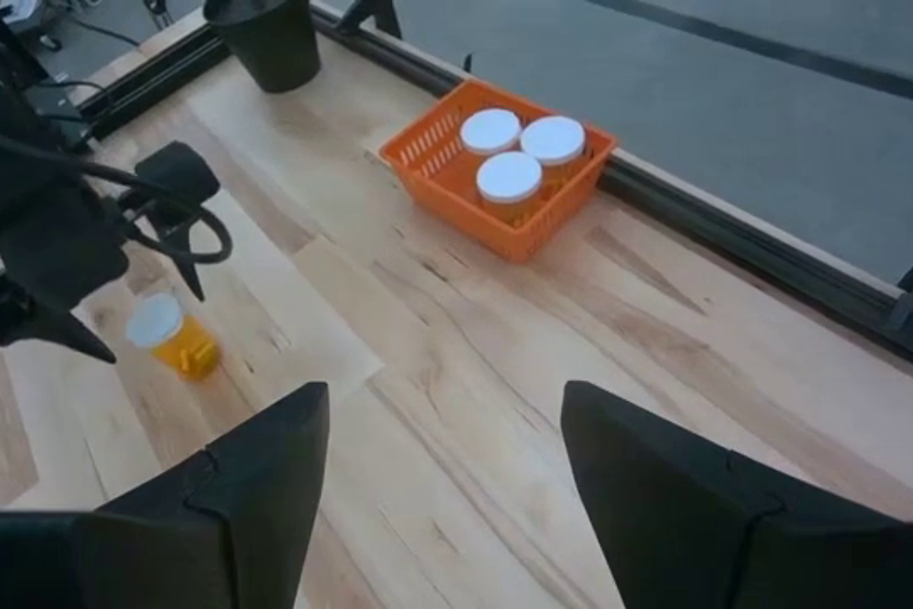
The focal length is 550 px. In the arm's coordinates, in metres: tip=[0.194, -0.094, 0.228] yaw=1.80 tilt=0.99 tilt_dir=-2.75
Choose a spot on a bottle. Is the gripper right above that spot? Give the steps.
Bottle: at (511, 171)
Going straight down, the gripper lands at: (513, 587)
Gap right in the picture ≈ 0.031 m
Gap up in the picture ≈ 0.253 m
Picture right, in the arm's axes = (cos(yaw), sin(yaw)) = (cos(1.80), sin(1.80)) = (-0.227, 0.974)
Picture up, in the arm's axes = (-sin(yaw), cos(yaw)) = (-0.974, -0.227)
Move = gap right × picture right + gap up × picture up = 0.031 × (-0.227, 0.974) + 0.253 × (-0.974, -0.227) = (-0.253, -0.027) m
Goal = tip + move = (0.194, -0.094) + (-0.253, -0.027) = (-0.059, -0.121) m
Distance to move = √((-0.253)² + (-0.027)²) = 0.254 m
Lined up (within 0.02 m)? 0.254 ≥ 0.02, so no
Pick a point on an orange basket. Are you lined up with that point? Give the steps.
Orange basket: at (423, 153)
Going straight down, the gripper lands at: (513, 587)
Gap right in the picture ≈ -0.036 m
Gap up in the picture ≈ 0.333 m
Picture right, in the arm's axes = (cos(yaw), sin(yaw)) = (cos(1.80), sin(1.80)) = (-0.227, 0.974)
Picture up, in the arm's axes = (-sin(yaw), cos(yaw)) = (-0.974, -0.227)
Move = gap right × picture right + gap up × picture up = -0.036 × (-0.227, 0.974) + 0.333 × (-0.974, -0.227) = (-0.316, -0.111) m
Goal = tip + move = (0.194, -0.094) + (-0.316, -0.111) = (-0.122, -0.205) m
Distance to move = √((-0.316)² + (-0.111)²) = 0.335 m
Lined up (within 0.02 m)? 0.335 ≥ 0.02, so no
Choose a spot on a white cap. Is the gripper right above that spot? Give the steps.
White cap: at (552, 137)
Going straight down, the gripper lands at: (513, 587)
Gap right in the picture ≈ 0.063 m
Gap up in the picture ≈ 0.279 m
Picture right, in the arm's axes = (cos(yaw), sin(yaw)) = (cos(1.80), sin(1.80)) = (-0.227, 0.974)
Picture up, in the arm's axes = (-sin(yaw), cos(yaw)) = (-0.974, -0.227)
Move = gap right × picture right + gap up × picture up = 0.063 × (-0.227, 0.974) + 0.279 × (-0.974, -0.227) = (-0.286, -0.002) m
Goal = tip + move = (0.194, -0.094) + (-0.286, -0.002) = (-0.092, -0.096) m
Distance to move = √((-0.286)² + (-0.002)²) = 0.286 m
Lined up (within 0.02 m)? 0.286 ≥ 0.02, so no
